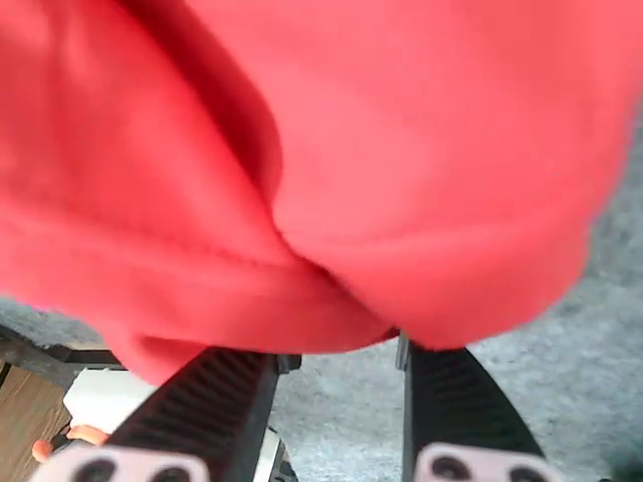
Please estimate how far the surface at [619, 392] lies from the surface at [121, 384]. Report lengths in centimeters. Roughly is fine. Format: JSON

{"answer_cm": 19}

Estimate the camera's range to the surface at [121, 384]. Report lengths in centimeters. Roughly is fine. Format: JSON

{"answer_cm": 20}

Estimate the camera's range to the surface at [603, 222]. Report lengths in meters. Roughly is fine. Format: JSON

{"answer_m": 0.09}

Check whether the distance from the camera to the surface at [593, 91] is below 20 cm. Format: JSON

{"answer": true}

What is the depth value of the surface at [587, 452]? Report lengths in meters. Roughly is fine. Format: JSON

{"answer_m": 0.16}

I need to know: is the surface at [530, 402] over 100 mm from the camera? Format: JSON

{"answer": true}

